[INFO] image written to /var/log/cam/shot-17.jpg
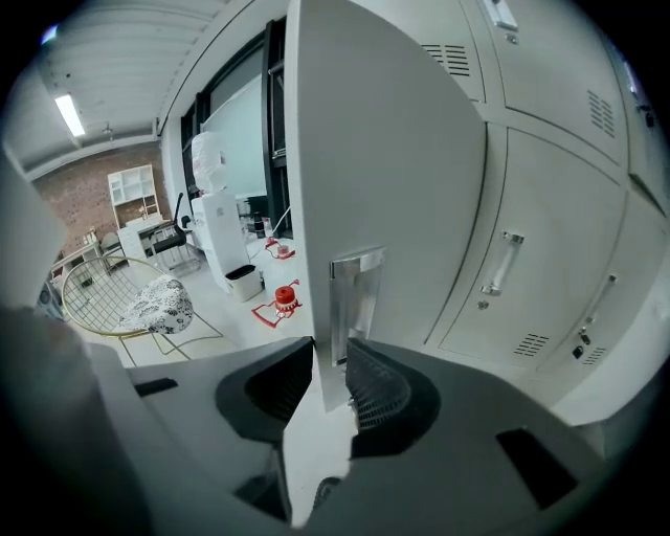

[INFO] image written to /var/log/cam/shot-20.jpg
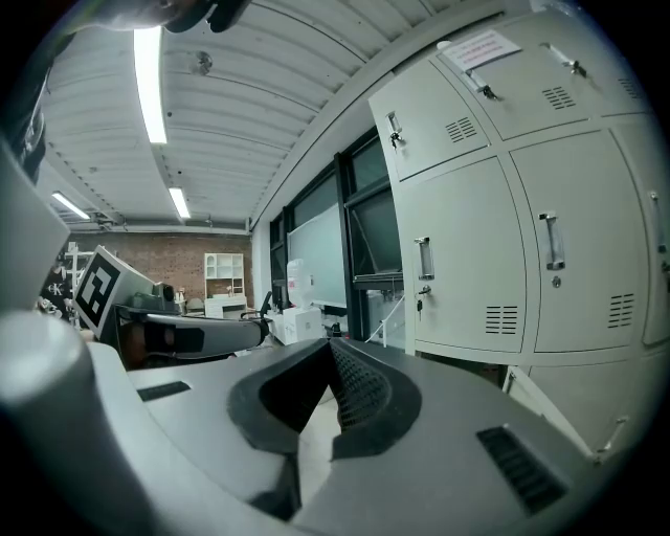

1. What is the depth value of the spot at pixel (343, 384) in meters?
0.084 meters
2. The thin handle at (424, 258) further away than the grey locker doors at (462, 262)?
yes
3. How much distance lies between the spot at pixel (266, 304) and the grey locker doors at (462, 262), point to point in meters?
2.484 meters
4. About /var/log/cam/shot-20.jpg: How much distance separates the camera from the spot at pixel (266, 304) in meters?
2.294 meters
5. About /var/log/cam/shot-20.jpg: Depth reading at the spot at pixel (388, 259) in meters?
1.432 meters
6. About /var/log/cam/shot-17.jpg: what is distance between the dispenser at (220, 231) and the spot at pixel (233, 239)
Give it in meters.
0.133 meters
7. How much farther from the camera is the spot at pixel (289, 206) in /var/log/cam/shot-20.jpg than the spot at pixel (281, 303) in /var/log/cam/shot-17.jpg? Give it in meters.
2.550 meters
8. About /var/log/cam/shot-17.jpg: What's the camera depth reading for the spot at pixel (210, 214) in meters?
0.967 meters
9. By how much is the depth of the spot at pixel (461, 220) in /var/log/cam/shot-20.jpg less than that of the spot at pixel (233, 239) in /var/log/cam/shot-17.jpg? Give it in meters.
0.881 meters
